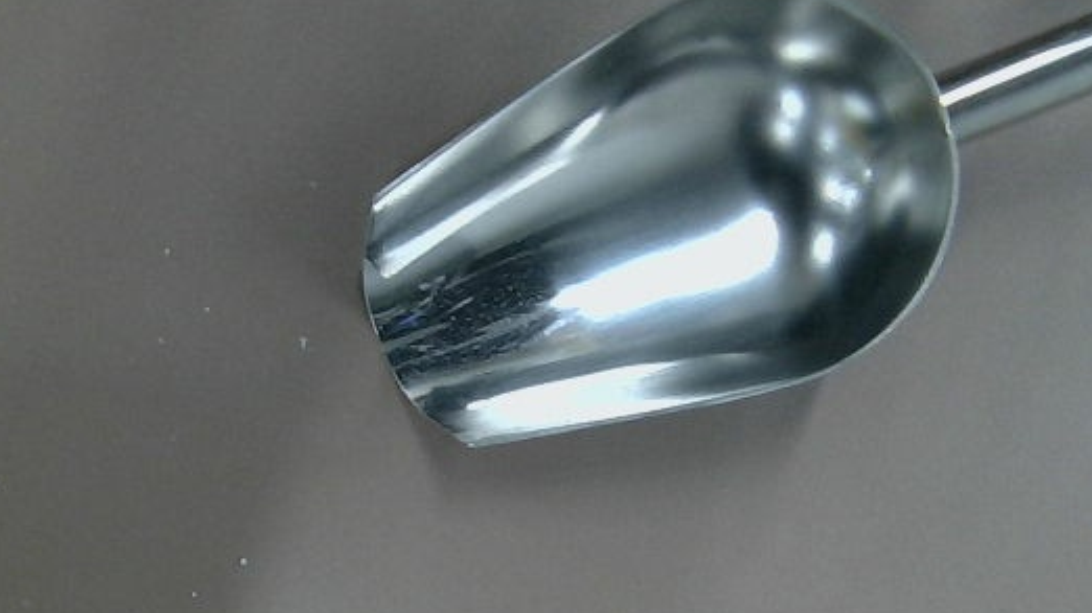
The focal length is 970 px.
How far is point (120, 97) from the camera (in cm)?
25.9
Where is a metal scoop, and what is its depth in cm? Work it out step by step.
Position in the image: (687, 212)
Edge pixels: (669, 5), (859, 349)
Apparent size = √((859 - 669)² + (349 - 5)²) = 393 px
Physical size ≈ 9.6 cm
Distance from the camera = focal length × physical size / apparent size = 970 × 9.6 / 393 = 23.7 cm
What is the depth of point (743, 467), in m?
0.28
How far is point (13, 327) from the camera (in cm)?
26.0
